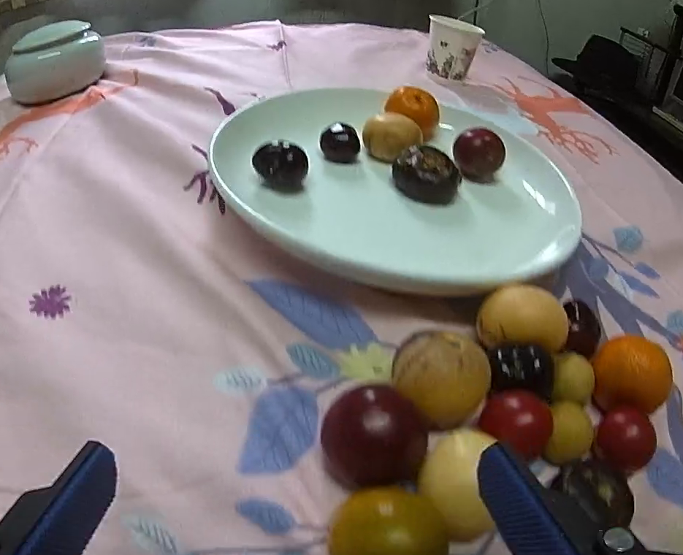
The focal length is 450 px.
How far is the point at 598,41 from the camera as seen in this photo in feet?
3.481

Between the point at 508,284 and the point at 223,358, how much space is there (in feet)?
0.459

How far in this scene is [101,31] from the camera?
96.4 centimetres

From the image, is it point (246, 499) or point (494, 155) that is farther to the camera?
point (494, 155)

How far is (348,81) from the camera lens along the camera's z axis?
50.1cm

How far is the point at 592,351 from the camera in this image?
0.688ft

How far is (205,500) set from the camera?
0.146 metres

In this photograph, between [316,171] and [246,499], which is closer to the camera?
[246,499]

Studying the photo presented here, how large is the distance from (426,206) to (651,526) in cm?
23.8

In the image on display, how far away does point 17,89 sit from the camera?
415 mm

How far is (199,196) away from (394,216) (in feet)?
0.431

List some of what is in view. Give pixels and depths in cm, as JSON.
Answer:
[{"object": "paper cup", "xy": [454, 47], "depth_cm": 49.9}, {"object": "dark wrinkled passion fruit", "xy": [425, 174], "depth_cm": 29.1}, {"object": "white plate", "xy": [515, 247], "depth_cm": 27.8}, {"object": "red plum", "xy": [478, 154], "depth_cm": 31.9}, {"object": "lidded pale green jar", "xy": [55, 61], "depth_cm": 41.2}]

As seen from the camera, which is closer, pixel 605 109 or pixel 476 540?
pixel 476 540

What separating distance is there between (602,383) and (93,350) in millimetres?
244

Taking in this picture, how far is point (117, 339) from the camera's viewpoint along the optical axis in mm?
196

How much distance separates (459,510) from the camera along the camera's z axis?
0.430 ft

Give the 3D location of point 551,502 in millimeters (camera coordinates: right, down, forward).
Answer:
(45, 46, 78)

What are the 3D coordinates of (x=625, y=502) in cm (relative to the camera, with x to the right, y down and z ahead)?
(11.8, 8.6, 13.8)
